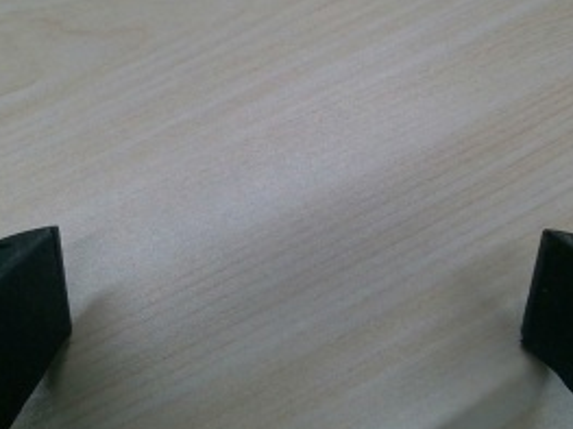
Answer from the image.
Operator: So how far away from us is the surface at (33, 297) in this picture? Use a full sentence.
Robot: The picture puts the surface at (33, 297) at a depth of 7.3 centimetres.
Operator: what's the gap in depth from the surface at (317, 175) to the surface at (465, 29)
Use a full sentence.
Robot: The extra depth of the surface at (465, 29) over the surface at (317, 175) is 2.5 centimetres.
Operator: depth from camera for the surface at (27, 7)
Use a full sentence.
Robot: The estimated depth of the surface at (27, 7) from the camera is 13.7 centimetres.
Operator: I want to know how far the surface at (362, 88) is from the camera. Use a full sentence.
Robot: Along the camera's viewing axis, the surface at (362, 88) is 13.0 centimetres out.
Operator: Are the camera and the surface at (441, 33) less than 6 centimetres apart?
Robot: No.
